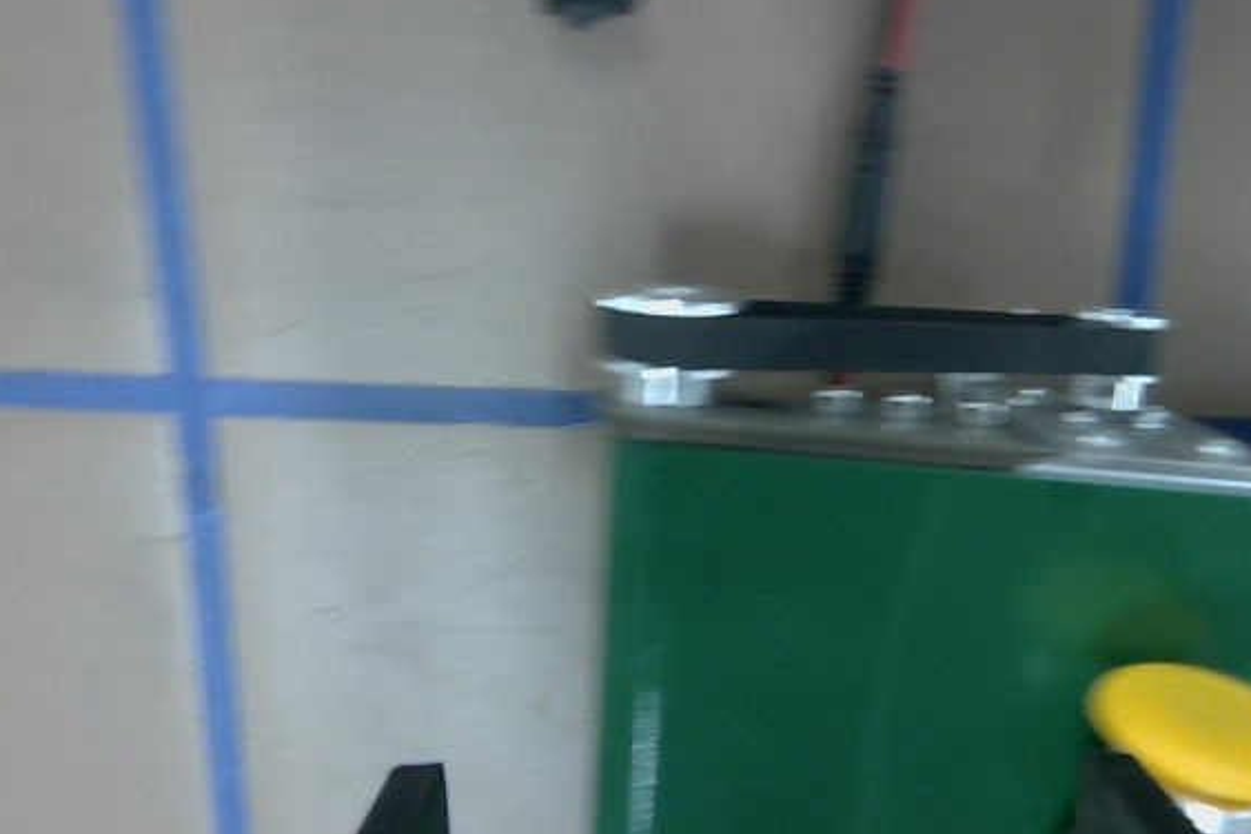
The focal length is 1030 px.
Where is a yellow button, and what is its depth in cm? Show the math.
Position in the image: (1223, 741)
Edges: (1194, 797), (1225, 675)
Size in the image = √((1225 - 1194)² + (797 - 675)²) = 126 px
Actual size ≈ 2.7 cm
Distance = focal length × actual size / size in the image = 1030 × 2.7 / 126 = 22.1 cm
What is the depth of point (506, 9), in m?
0.25
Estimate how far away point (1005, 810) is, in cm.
22.5
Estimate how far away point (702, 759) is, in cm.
22.5
